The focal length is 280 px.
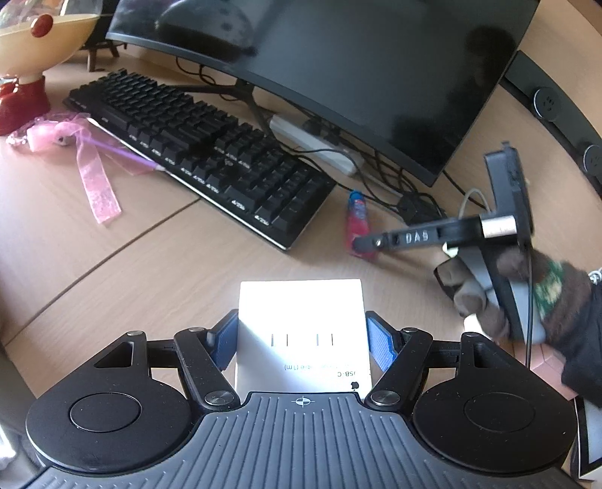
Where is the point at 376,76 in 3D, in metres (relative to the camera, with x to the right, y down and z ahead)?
(0.102, -0.233, 0.321)

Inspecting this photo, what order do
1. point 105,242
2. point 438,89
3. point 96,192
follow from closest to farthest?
point 105,242 → point 96,192 → point 438,89

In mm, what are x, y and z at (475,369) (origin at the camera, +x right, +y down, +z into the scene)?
(50, 35, 65)

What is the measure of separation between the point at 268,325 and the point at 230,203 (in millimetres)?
180

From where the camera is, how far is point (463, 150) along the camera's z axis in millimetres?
436

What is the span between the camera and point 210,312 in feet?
0.68

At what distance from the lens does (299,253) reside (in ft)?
0.96

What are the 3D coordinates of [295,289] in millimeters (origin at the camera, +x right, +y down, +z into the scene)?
(-3, 19, 131)

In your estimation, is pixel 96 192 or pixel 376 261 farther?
pixel 376 261

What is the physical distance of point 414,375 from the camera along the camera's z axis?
6.9cm

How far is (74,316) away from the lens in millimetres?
149

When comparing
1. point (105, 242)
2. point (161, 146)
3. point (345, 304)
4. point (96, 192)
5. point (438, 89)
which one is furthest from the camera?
point (438, 89)

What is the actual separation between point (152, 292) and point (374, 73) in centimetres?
36.6

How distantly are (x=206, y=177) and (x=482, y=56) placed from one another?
388 mm

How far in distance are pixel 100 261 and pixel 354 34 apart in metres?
0.40

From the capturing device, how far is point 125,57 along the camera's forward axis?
0.55m

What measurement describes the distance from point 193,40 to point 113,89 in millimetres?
172

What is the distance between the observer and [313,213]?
0.31 meters

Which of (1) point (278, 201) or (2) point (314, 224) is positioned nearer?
(1) point (278, 201)

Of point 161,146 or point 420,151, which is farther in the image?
point 420,151

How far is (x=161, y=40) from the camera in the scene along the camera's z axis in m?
0.39

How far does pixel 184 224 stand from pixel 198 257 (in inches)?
1.65

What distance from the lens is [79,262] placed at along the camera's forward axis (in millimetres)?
176
